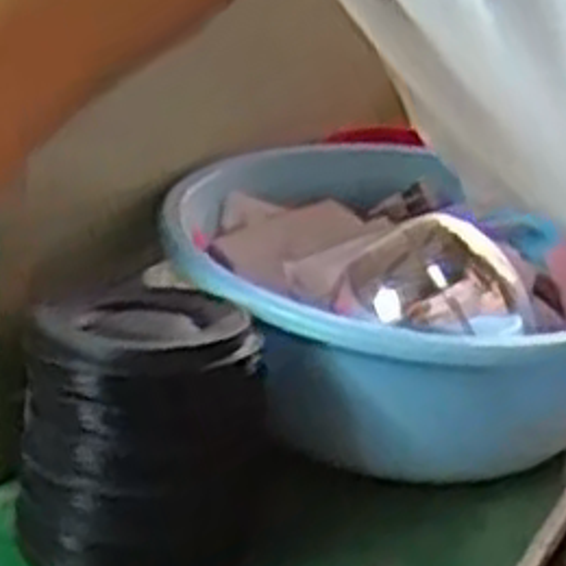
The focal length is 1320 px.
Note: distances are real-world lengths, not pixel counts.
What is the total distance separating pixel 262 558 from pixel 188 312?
15.9cm

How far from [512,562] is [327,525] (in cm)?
11.8

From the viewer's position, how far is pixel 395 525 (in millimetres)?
857

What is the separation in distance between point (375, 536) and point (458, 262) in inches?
7.56

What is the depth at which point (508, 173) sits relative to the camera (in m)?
0.39

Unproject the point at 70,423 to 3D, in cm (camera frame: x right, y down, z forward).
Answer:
(-12.4, 8.2, 77.3)

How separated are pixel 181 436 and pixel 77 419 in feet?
0.21

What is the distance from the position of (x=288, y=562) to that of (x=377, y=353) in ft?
0.46

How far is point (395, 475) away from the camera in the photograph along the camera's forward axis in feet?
2.94

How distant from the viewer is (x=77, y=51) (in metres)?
0.38

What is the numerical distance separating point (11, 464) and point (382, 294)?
0.873 feet

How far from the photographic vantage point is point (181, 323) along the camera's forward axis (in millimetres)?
808

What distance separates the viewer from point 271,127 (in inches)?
46.27

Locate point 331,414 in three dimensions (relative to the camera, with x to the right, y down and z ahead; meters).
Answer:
(0.032, 0.085, 0.851)

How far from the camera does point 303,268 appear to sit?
101.9 centimetres

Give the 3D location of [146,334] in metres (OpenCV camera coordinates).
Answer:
(-0.080, 0.030, 0.774)

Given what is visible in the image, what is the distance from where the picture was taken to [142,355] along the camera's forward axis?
0.74 meters

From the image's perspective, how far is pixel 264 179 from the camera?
1.07m
